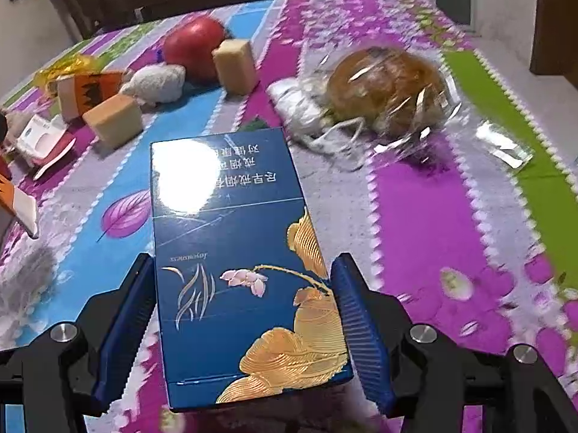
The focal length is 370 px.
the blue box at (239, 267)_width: 2 inches
